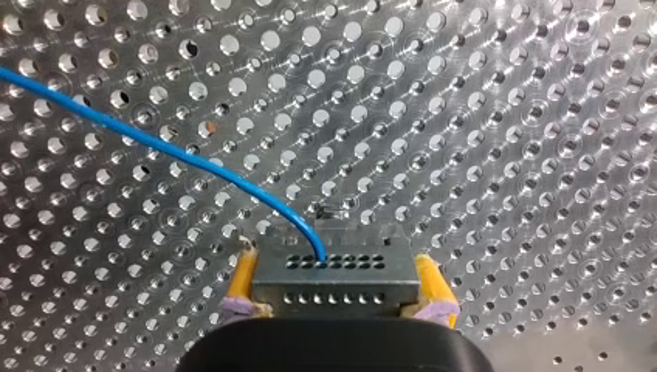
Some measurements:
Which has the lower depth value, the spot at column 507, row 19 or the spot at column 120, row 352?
the spot at column 507, row 19

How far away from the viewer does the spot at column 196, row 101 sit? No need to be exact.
approximately 239 millimeters

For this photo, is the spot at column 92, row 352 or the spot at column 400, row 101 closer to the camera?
the spot at column 400, row 101

